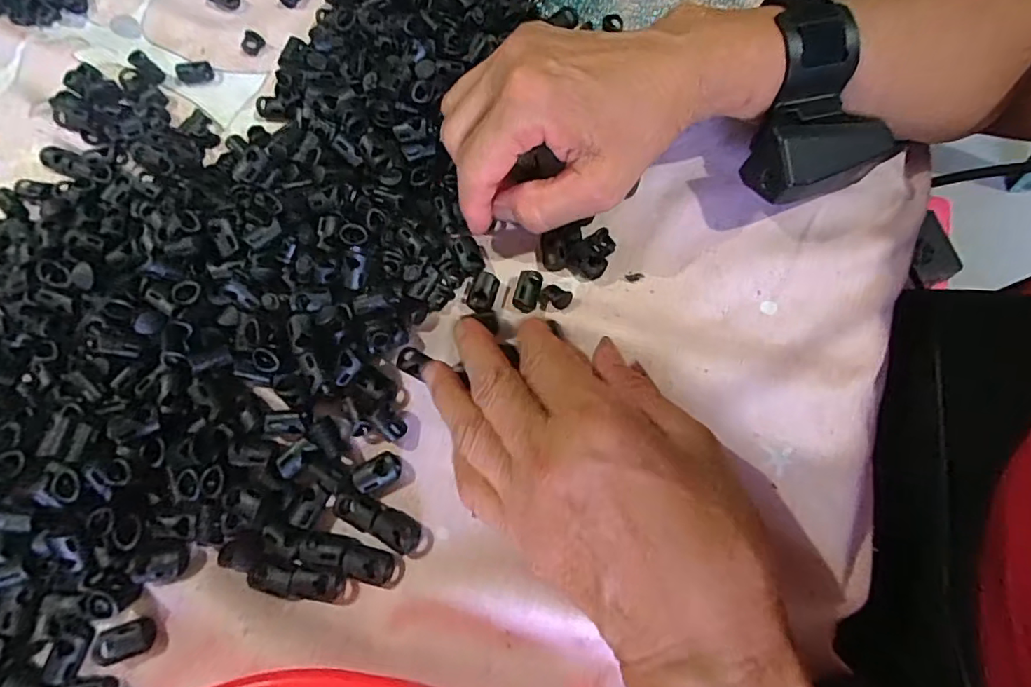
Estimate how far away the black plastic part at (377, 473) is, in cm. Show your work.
Edge pixels: (354, 487), (402, 461)
Real size ~ 2.5 cm
Size in pixels = sqrt((402 - 354)**2 + (487 - 461)**2) = 55 px
Focal length ~ 540 px
Depth = focal length * real size / size in pixels = 540 * 2.5 / 55 = 24.5 cm
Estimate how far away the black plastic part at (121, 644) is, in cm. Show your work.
Edge pixels: (92, 654), (158, 629)
Real size ~ 3.0 cm
Size in pixels = sqrt((158 - 92)**2 + (654 - 629)**2) = 71 px
Depth = focal length * real size / size in pixels = 540 * 3.0 / 71 = 22.8 cm
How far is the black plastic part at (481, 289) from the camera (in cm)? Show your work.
Edge pixels: (488, 271), (474, 312)
Real size ~ 2.3 cm
Size in pixels = sqrt((488 - 474)**2 + (312 - 271)**2) = 43 px
Depth = focal length * real size / size in pixels = 540 * 2.3 / 43 = 28.9 cm
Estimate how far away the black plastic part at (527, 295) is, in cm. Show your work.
Edge pixels: (533, 270), (522, 313)
Real size ~ 2.3 cm
Size in pixels = sqrt((533 - 522)**2 + (313 - 270)**2) = 44 px
Depth = focal length * real size / size in pixels = 540 * 2.3 / 44 = 28.2 cm
